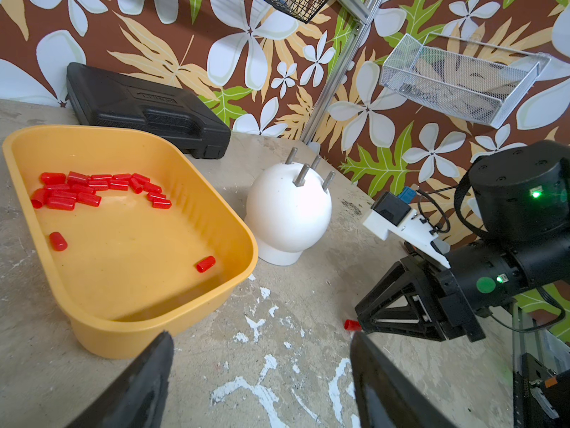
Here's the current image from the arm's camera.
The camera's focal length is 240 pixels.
Pixel x=57, y=103 appears at a camera distance of 39.2 centimeters.
The yellow tub located at x=36, y=130 appears at a camera distance of 21.4 centimeters.
The white dome located at x=285, y=218 appears at a camera distance of 28.8 centimeters.
Pixel x=522, y=153 appears at a camera distance of 23.1 centimeters.
Pixel x=496, y=322 appears at a camera distance of 51.9 centimeters.
